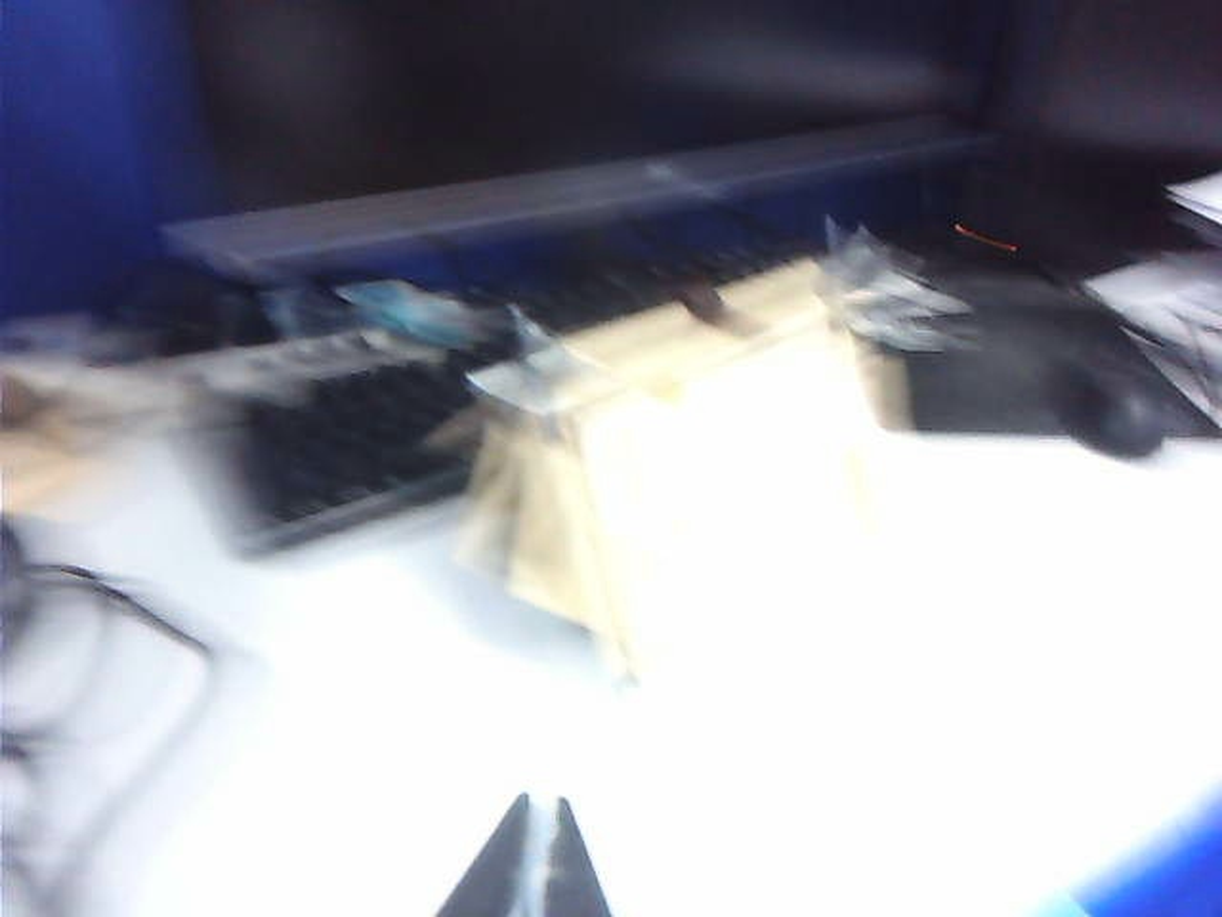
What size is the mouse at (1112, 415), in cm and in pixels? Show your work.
True size ≈ 7.8 cm
Edges: (1050, 397), (1164, 430)
Size in pixels = √((1164 − 1050)² + (430 − 397)²) = 119 px
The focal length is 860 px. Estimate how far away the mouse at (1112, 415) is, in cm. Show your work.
Depth = focal length × true size / size in pixels = 860 × 7.8 / 119 = 56.4 cm
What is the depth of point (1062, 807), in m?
0.352
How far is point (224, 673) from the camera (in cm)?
38.5
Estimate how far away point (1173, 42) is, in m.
0.684
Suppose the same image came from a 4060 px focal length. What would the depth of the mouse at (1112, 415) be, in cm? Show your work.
Depth = focal length × true size / size in pixels = 4060 × 7.8 / 119 = 266.1 cm
